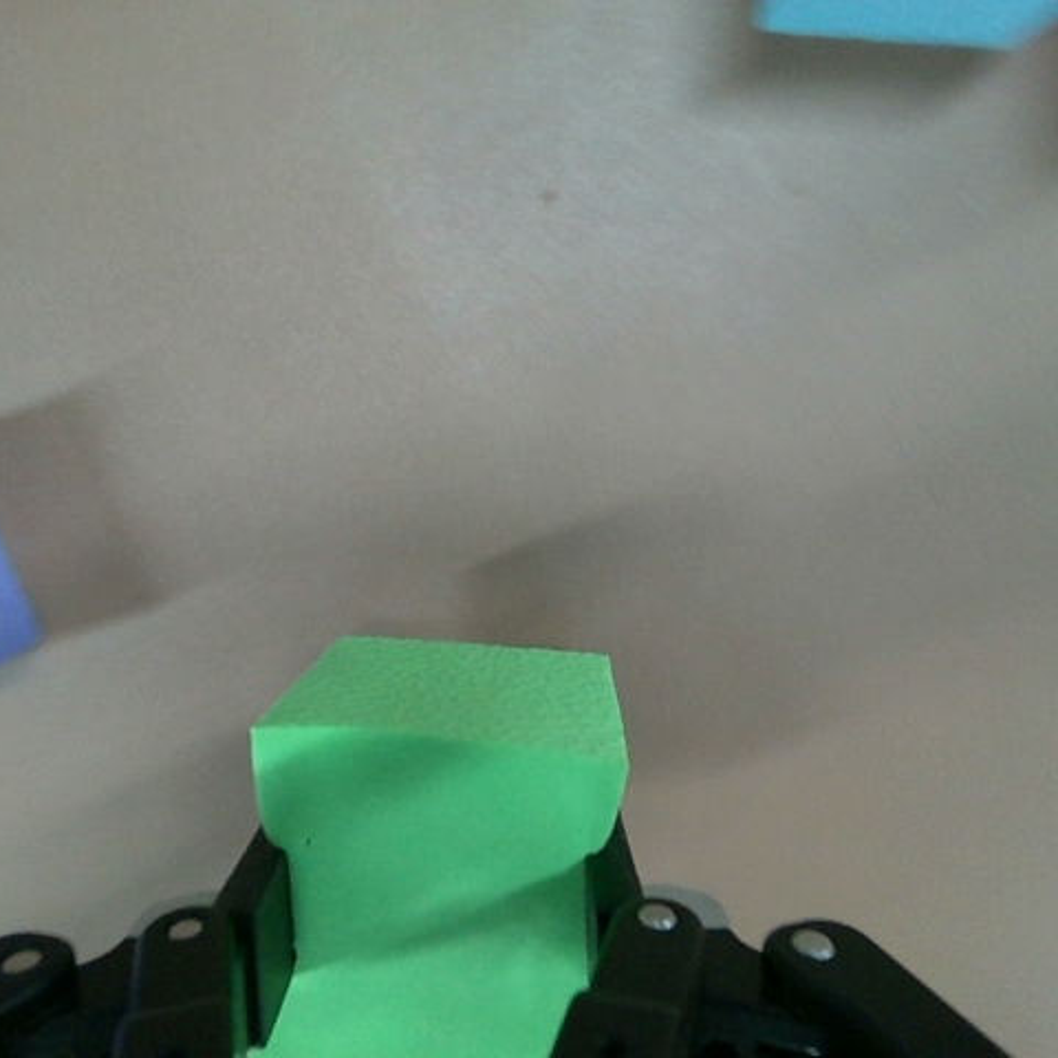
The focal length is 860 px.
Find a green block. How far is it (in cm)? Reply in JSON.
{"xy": [441, 781], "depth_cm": 13.0}
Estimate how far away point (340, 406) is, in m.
0.21
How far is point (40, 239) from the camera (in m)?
0.20
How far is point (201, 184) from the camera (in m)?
0.20
